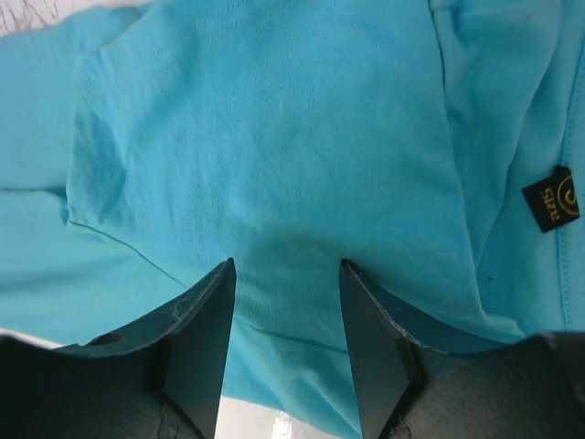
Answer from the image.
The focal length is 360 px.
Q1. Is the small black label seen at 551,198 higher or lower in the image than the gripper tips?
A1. higher

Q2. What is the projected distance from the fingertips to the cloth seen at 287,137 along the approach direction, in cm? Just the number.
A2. 4

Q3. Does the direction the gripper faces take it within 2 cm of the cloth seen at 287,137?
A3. no

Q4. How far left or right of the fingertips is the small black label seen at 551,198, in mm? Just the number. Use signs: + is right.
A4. 91

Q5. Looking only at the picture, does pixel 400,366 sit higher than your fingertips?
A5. no

